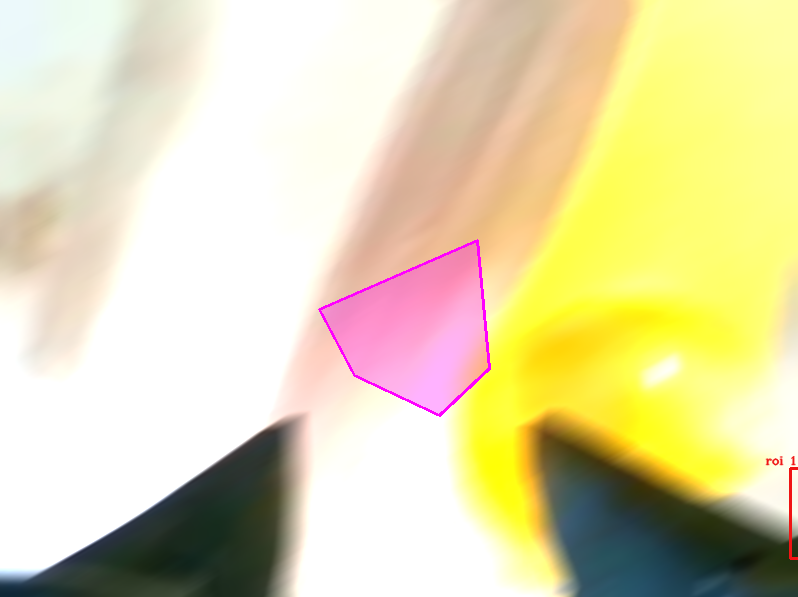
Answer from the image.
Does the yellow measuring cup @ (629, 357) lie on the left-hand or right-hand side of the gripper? right
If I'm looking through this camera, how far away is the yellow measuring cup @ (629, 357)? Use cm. 11.4
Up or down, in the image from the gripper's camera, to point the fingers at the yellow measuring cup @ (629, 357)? up
